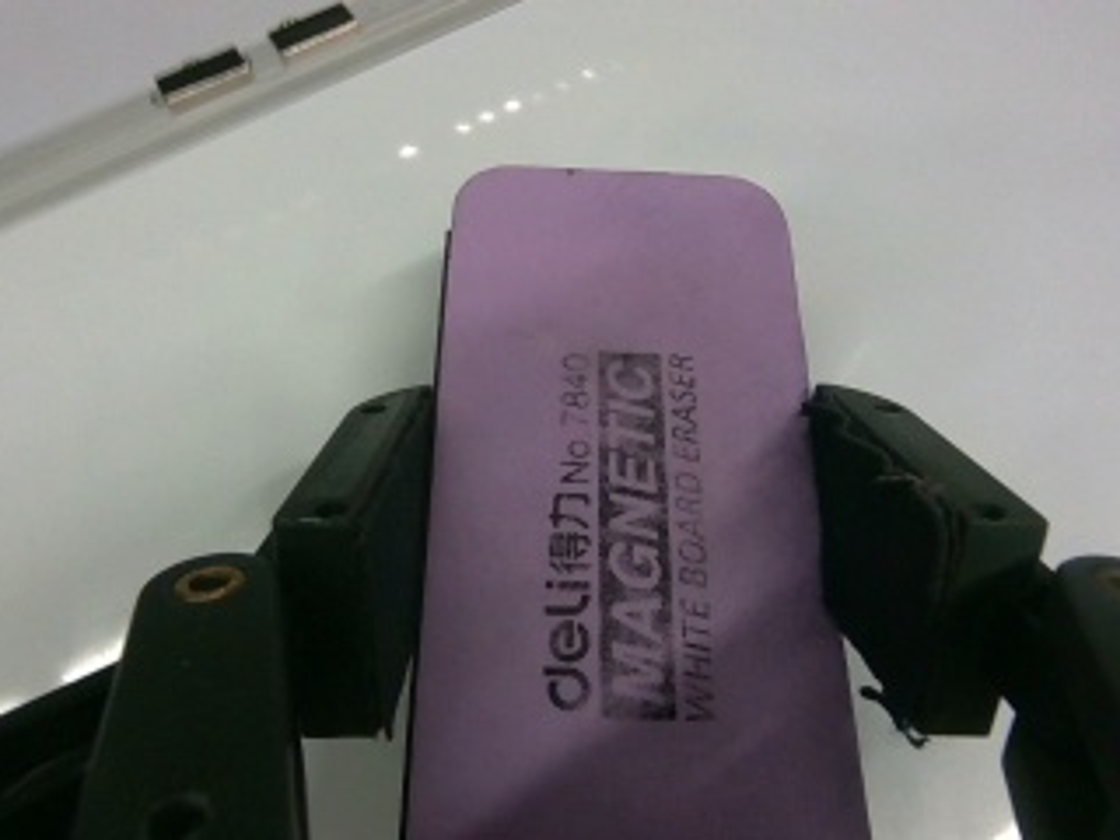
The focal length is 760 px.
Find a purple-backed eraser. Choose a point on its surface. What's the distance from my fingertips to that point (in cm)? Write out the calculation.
Where the fingertips would meet: pixel (618, 464), depth: about 11.2 cm
Purple-backed eraser: pixel (635, 712), depth: about 7.6 cm
Ahead = object depth - fingertip depth = 7.6 - 11.2 = -3.6 cm
Right of the fingertips: about -0.2 cm
Down from the fingertips: about 2.3 cm
Total distance = sqrt(ahead^2 + right^2 + down^2) = sqrt((-3.6)^2 + (-0.2)^2 + 2.3^2) = 4.3 cm
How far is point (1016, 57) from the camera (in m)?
0.167
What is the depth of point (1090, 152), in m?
0.157
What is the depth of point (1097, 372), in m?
0.136
